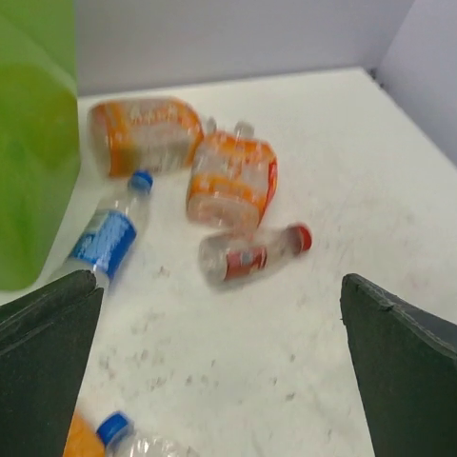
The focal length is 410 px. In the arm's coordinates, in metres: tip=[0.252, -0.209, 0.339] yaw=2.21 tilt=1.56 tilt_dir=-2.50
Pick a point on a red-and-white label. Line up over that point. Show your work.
Red-and-white label: at (247, 261)
Spot straight below the gripper: (156, 452)
Error right in the picture ≈ 0.077 m
Error up in the picture ≈ 0.197 m
Picture right, in the arm's axes = (cos(yaw), sin(yaw)) = (cos(2.21), sin(2.21)) = (-0.597, 0.803)
Picture up, in the arm's axes = (-sin(yaw), cos(yaw)) = (-0.803, -0.597)
Move = error right × picture right + error up × picture up = 0.077 × (-0.597, 0.803) + 0.197 × (-0.803, -0.597) = (-0.204, -0.056) m
New position = tip + move = (0.252, -0.209) + (-0.204, -0.056) = (0.048, -0.265) m
Length of the move = √((-0.204)² + (-0.056)²) = 0.212 m
Already lined up (within 0.02 m)? 0.212 ≥ 0.02, so no
